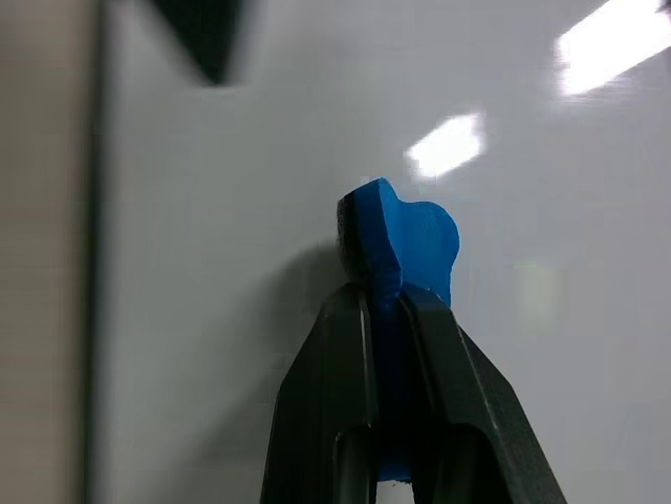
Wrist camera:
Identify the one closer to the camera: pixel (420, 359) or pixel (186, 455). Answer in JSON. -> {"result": "pixel (420, 359)"}
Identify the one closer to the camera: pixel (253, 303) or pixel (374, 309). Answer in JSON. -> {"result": "pixel (374, 309)"}
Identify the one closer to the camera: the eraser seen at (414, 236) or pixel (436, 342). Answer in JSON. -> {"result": "pixel (436, 342)"}
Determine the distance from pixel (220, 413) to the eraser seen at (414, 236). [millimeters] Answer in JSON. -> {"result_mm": 63}
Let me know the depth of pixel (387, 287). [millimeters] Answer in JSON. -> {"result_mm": 83}
